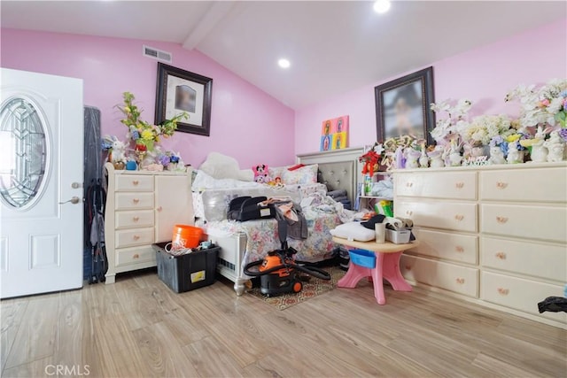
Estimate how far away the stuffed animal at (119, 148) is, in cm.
266.2
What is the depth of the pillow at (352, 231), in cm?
218.8
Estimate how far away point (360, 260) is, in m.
2.312
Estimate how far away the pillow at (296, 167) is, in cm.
403.1
